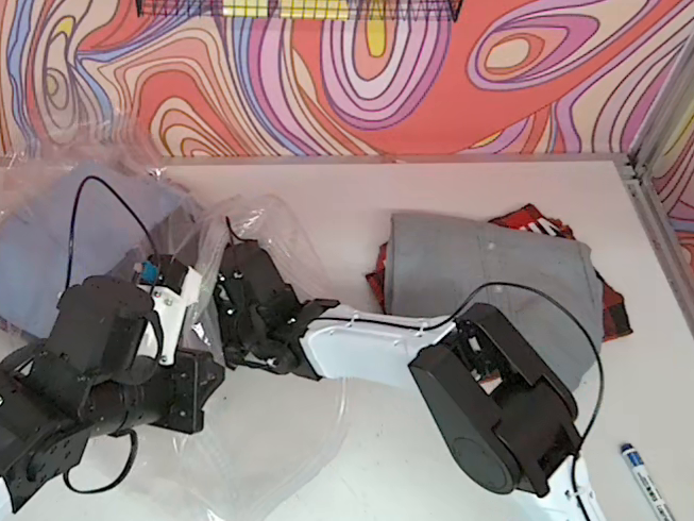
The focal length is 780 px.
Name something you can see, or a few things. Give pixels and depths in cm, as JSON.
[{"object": "yellow sticky note pads", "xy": [299, 0], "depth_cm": 84.7}]
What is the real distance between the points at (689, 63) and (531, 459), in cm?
78.2
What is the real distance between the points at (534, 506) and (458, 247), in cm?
48.0
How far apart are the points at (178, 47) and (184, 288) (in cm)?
53.5
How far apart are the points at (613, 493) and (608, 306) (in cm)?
24.4
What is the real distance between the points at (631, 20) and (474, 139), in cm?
27.9
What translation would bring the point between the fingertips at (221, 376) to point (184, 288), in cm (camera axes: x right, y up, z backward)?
-3.1, 9.0, 6.6
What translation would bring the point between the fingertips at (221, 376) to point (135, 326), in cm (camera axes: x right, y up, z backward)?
-6.0, 6.9, 17.9
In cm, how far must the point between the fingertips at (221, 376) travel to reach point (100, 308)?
23.4
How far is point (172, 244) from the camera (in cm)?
98.4
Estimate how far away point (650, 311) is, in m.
1.067
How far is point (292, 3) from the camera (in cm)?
84.8
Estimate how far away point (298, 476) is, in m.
0.828
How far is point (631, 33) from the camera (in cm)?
110.9
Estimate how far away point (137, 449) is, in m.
0.662
